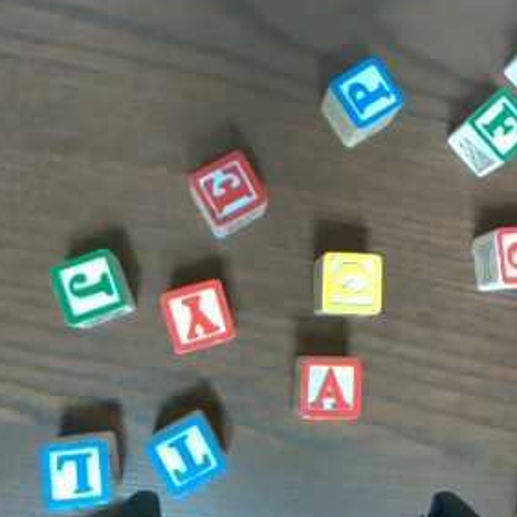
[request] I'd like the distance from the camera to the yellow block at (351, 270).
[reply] 30.1 cm.
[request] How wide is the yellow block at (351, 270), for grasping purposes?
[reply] 3.2 cm.
